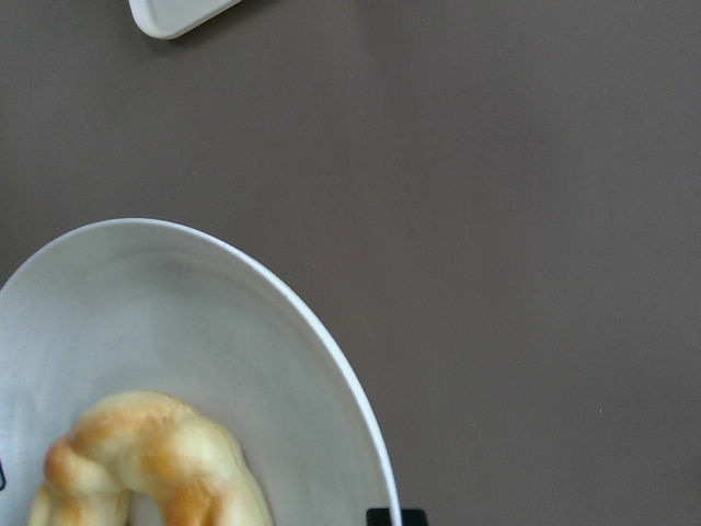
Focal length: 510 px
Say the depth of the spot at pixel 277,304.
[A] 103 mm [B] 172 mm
B
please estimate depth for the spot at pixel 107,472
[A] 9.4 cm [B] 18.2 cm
B
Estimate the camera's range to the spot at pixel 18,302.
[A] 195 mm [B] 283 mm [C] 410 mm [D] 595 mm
A
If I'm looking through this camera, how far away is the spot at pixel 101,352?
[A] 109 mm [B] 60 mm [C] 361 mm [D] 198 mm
D
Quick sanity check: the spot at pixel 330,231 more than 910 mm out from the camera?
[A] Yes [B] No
B
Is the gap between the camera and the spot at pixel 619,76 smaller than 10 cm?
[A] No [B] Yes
A
